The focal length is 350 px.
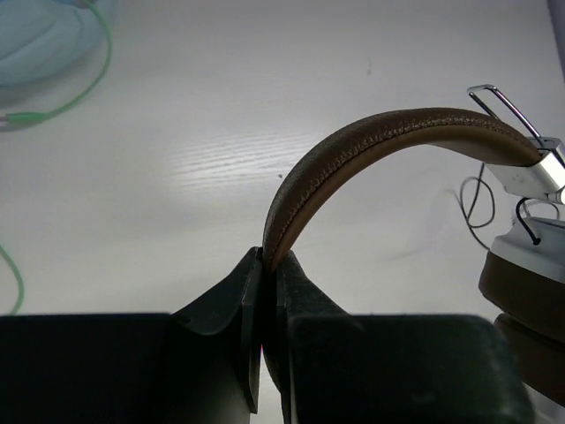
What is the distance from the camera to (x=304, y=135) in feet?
1.485

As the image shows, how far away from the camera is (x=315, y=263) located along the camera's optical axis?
44.3 centimetres

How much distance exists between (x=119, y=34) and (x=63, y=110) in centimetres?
10.6

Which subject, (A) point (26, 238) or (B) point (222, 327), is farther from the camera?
(A) point (26, 238)

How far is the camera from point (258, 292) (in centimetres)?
10.3

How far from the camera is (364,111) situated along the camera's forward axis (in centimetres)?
49.1

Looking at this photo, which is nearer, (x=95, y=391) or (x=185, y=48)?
(x=95, y=391)

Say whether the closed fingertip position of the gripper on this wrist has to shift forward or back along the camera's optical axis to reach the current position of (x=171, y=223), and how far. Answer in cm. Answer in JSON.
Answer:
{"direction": "forward", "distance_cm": 23.5}

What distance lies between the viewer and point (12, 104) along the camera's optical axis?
1.105 feet

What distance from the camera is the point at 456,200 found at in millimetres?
540

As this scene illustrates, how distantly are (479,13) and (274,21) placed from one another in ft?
1.301

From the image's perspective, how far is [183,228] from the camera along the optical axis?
15.27 inches

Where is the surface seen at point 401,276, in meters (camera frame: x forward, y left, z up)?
(0.490, -0.165, -0.084)

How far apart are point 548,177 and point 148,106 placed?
37.4cm

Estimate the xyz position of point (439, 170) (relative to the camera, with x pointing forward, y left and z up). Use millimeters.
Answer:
(532, -239, 73)

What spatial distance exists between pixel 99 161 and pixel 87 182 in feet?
0.083

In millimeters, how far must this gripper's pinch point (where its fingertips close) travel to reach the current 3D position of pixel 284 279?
45

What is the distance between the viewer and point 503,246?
6.63 inches

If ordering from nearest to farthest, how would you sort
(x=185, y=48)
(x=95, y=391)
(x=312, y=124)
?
(x=95, y=391)
(x=185, y=48)
(x=312, y=124)

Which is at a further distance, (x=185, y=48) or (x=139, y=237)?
(x=185, y=48)

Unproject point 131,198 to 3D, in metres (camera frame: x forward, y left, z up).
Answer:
(0.371, 0.165, 0.020)

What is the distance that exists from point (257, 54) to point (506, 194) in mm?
467

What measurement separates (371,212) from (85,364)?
470 mm

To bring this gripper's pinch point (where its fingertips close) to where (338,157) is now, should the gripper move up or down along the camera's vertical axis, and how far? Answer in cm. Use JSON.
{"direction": "up", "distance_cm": 3.6}

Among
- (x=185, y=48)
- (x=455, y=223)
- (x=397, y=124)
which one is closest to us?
(x=397, y=124)

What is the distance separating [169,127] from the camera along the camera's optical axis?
391 mm

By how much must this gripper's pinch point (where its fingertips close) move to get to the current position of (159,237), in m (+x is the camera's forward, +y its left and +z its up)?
(0.229, 0.132, -0.006)
